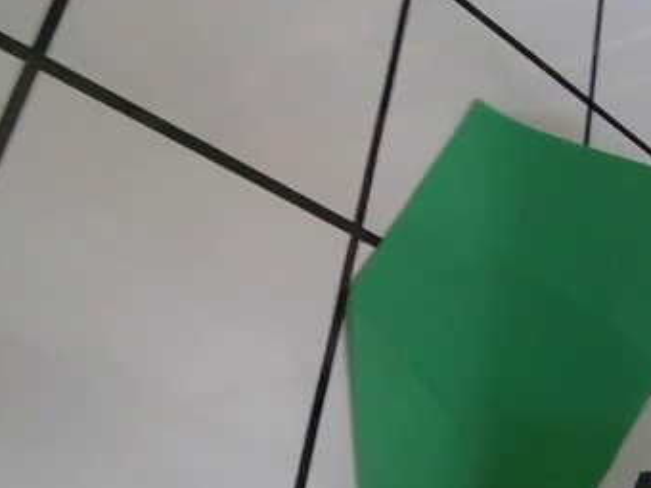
Between the spot at pixel (x=489, y=194) and the white gridded bench at (x=136, y=339), the greater distance from the camera belongs to the spot at pixel (x=489, y=194).
Between the spot at pixel (x=10, y=87) and the spot at pixel (x=437, y=108), the greater distance from the camera belongs to the spot at pixel (x=437, y=108).
Between the spot at pixel (x=462, y=60) and the spot at pixel (x=194, y=190), the greater distance from the camera belongs to the spot at pixel (x=462, y=60).
Between the spot at pixel (x=113, y=125) and the spot at pixel (x=558, y=138), the greater distance from the camera belongs to the spot at pixel (x=558, y=138).
